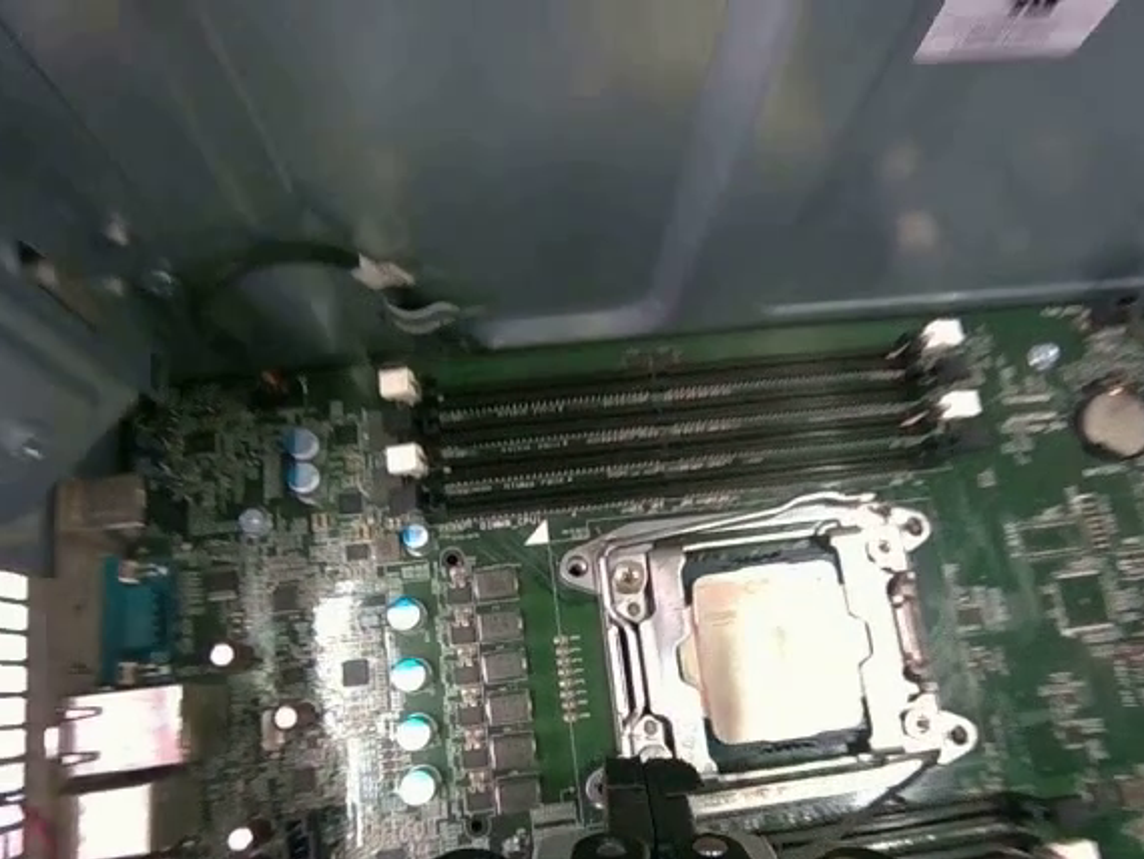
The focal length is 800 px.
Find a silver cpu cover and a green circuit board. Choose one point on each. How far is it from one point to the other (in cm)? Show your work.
Silver cpu cover: at (785, 647), depth ≈ 20.2 cm
Green circuit board: at (1074, 570), depth ≈ 22.2 cm
Gap across the image ≈ 8.8 cm
Depth gap = 22.2 - 20.2 = 2.0 cm
Total distance = √(gap across the image² + depth gap²) = √(8.8² + 2.0²) = 9.0 cm
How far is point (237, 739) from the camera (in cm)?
19.4
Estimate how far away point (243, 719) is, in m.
0.20
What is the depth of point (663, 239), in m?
0.18
